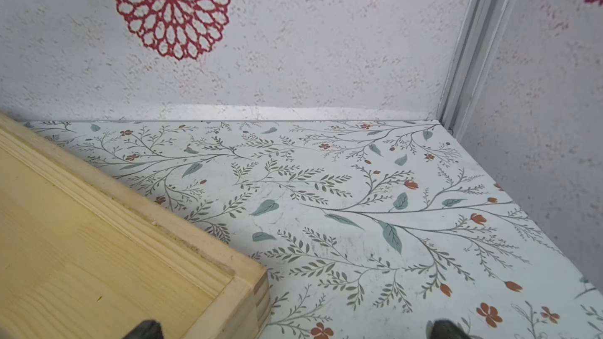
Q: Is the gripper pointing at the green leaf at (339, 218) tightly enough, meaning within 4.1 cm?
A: No
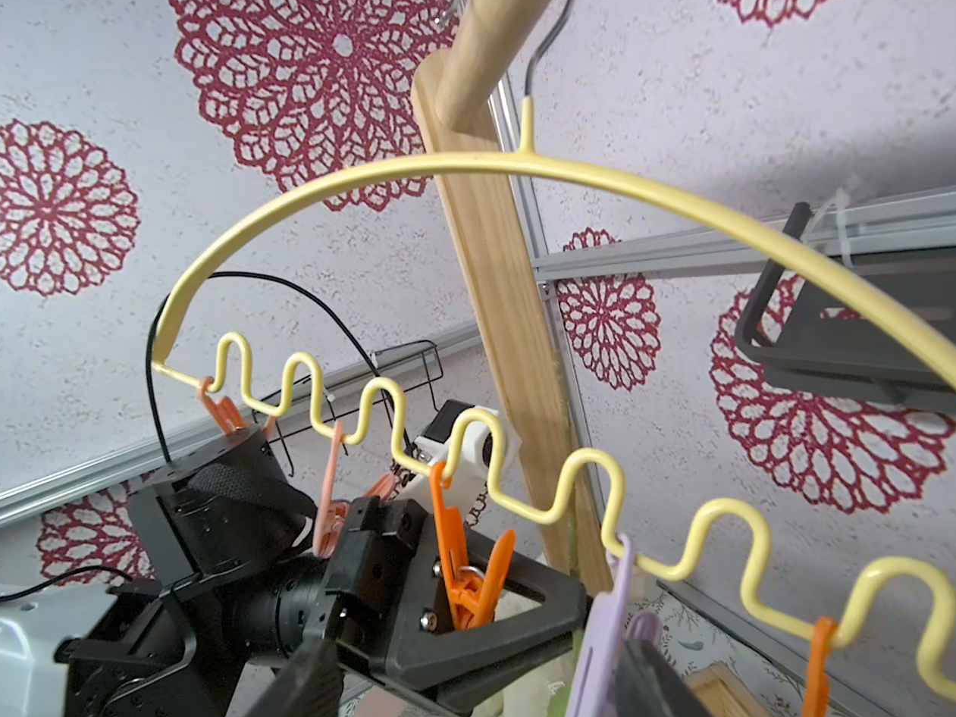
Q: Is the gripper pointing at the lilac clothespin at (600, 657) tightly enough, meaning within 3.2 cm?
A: No
